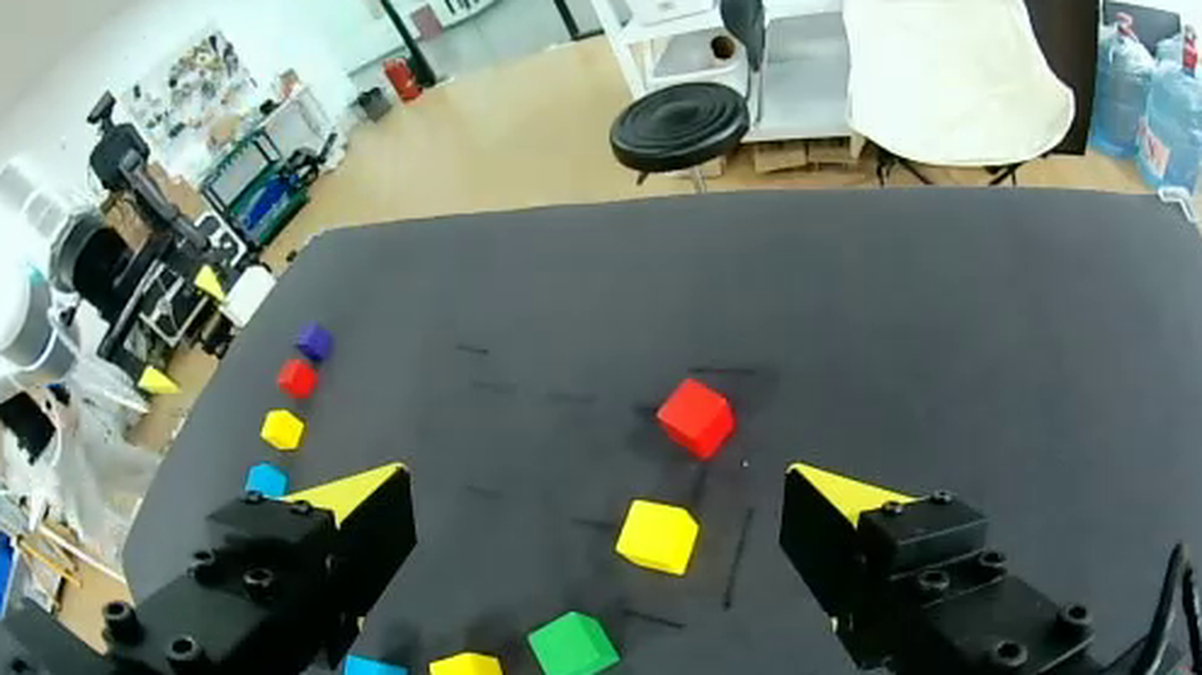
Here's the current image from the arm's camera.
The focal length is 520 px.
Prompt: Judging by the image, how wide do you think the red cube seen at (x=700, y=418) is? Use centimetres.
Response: 4.1

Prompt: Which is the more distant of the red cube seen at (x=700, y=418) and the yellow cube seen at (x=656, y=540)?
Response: red cube

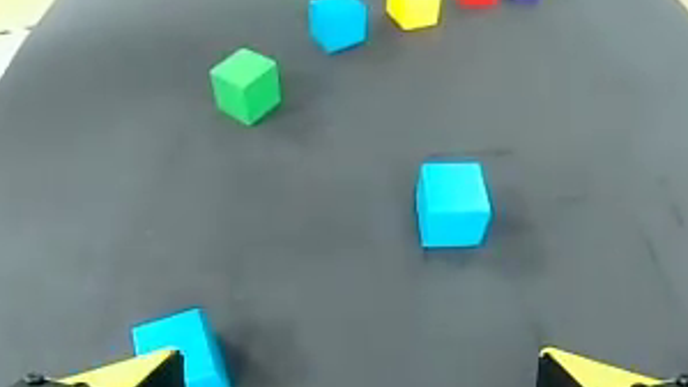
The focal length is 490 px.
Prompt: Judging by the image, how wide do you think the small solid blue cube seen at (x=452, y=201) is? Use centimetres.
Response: 3.4

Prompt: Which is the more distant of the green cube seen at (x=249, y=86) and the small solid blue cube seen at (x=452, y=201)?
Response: green cube

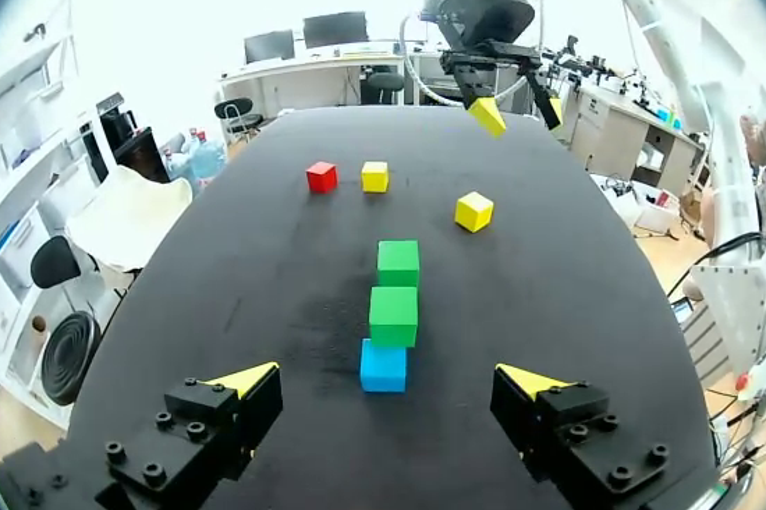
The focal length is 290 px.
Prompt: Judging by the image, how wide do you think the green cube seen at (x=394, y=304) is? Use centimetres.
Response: 3.0

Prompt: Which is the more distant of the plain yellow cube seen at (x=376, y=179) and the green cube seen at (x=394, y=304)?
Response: plain yellow cube

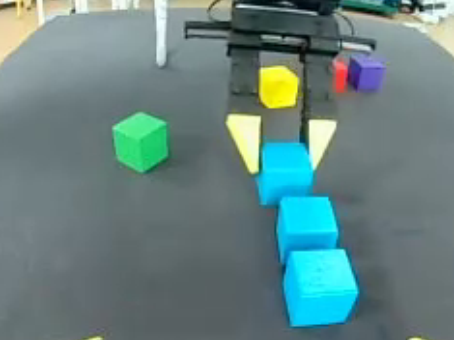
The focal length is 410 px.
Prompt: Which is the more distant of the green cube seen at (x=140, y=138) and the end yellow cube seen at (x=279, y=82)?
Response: end yellow cube

